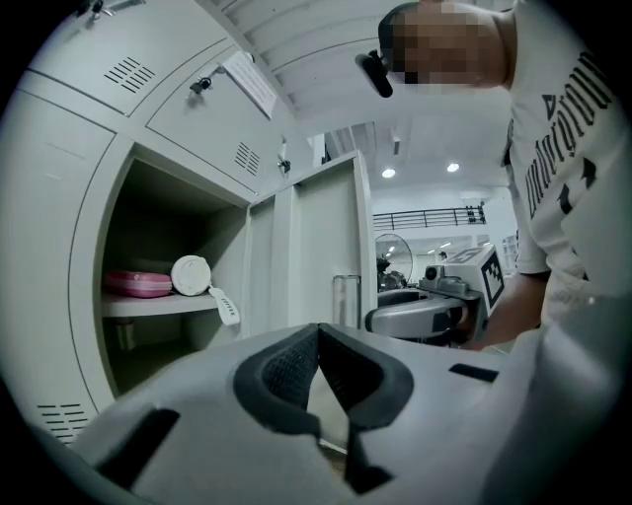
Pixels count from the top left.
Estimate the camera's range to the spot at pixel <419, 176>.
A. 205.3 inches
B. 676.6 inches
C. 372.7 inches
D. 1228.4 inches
A
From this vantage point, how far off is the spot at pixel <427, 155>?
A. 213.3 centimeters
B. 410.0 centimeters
B
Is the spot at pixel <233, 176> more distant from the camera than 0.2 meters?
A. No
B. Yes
B
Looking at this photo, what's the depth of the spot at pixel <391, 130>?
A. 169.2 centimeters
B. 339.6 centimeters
B
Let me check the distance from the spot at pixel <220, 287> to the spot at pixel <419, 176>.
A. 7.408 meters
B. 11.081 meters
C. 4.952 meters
A
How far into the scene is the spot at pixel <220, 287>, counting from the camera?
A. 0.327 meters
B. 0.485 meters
A
